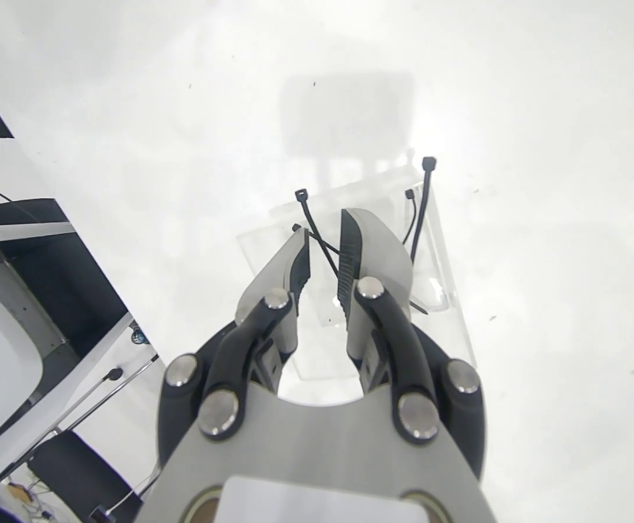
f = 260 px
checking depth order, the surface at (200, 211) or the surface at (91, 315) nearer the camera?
the surface at (200, 211)

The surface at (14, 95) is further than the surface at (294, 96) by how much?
roughly 4.2 cm

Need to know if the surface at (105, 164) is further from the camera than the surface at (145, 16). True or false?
true

